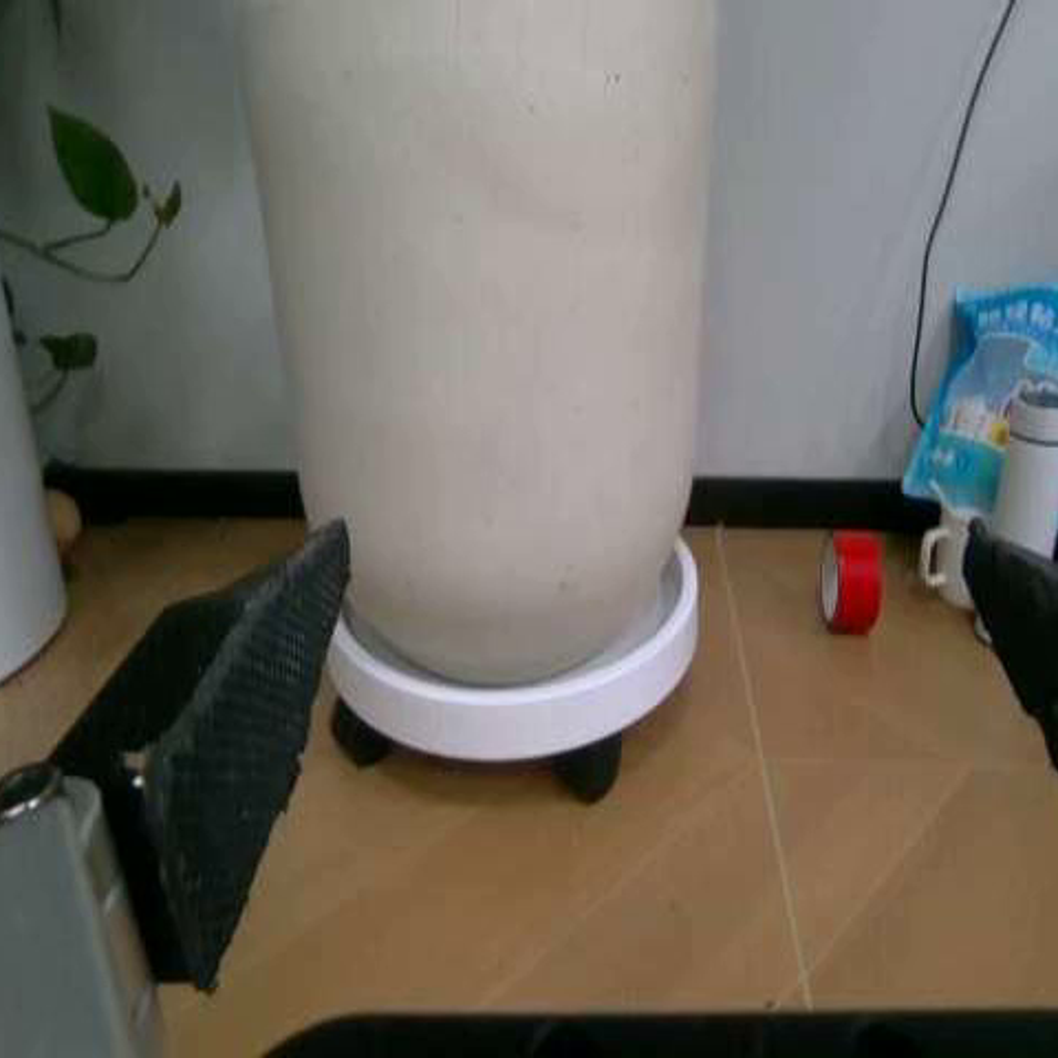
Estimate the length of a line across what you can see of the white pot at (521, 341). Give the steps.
True size ≈ 33.9 cm
Opposite edges: (283, 341), (697, 341)
Size in pixels = 697 - 283 = 414 px
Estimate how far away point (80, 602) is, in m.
0.948
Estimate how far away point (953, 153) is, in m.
0.933
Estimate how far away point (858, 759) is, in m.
0.697
